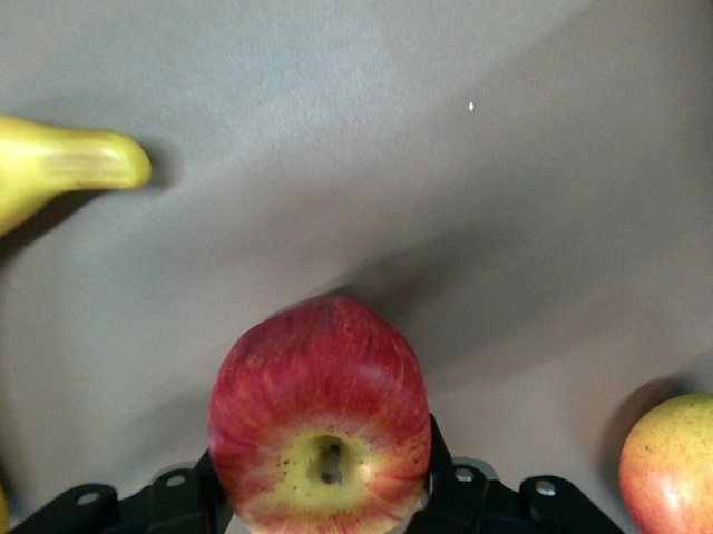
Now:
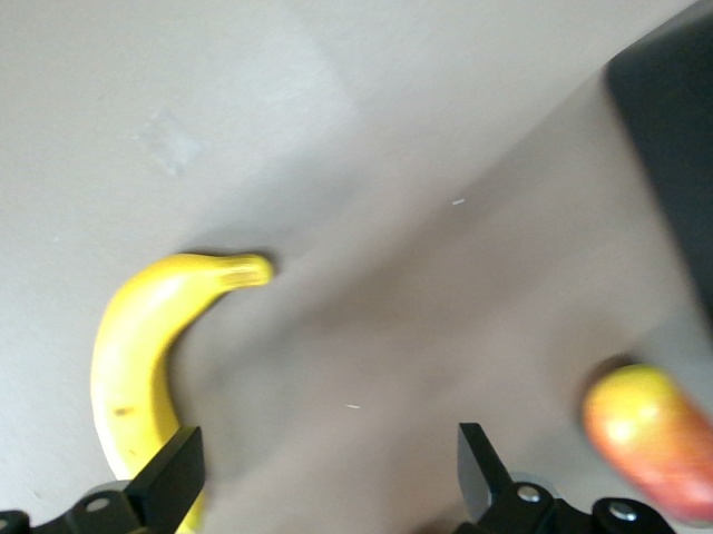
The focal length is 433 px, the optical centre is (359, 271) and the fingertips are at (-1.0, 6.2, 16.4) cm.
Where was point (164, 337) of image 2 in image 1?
out of view
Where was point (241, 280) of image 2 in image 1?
[87, 170]
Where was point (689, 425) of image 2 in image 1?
out of view
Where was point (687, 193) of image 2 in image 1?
out of view
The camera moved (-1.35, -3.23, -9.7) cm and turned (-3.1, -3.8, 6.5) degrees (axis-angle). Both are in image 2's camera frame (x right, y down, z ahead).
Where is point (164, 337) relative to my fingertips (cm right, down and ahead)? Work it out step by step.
Match in image 1: out of view, so can't triangulate
Depth by eye: about 23.2 cm
Right of the camera: about -10.6 cm
Down from the camera: about 3.6 cm
From the fingertips = (right, down, depth) - fingertips = (-10.6, 3.6, 23.2) - (-1.0, 6.2, 16.4) = (-9.6, -2.6, 6.8) cm
Between the fingers? no
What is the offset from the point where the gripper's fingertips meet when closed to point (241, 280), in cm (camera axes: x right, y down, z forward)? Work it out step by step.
Match in image 1: (87, 170)
Lens distortion: small
Corrected for the turn = (87, 170) rotated by (3.1, 3.8, -6.5) degrees = (112, 179)
Parallax in x = 112 - 241 = -129 px
Pixels from centre = 112 - 359 = -247 px
Depth = (focal length * move right - pixels from centre * move ahead) / parallax = (433 * (-1.35) - (-247) * (-9.7)) / (-129) = (-584.55 - 2395.9) / (-129) = -2980.45 / (-129) = 23.1 cm
Right of the camera = (x - centre x) * depth / focal length = (241 - 359) * 23.1 / 433 = -6.3 cm
Down from the camera = (y - centre y) * depth / focal length = (280 - 271) * 23.1 / 433 = 0.5 cm
From the fingertips = (right, down, depth) - fingertips = (-6.3, 0.5, 23.1) - (-1.0, 6.2, 16.4) = (-5.3, -5.7, 6.7) cm
Between the fingers? no
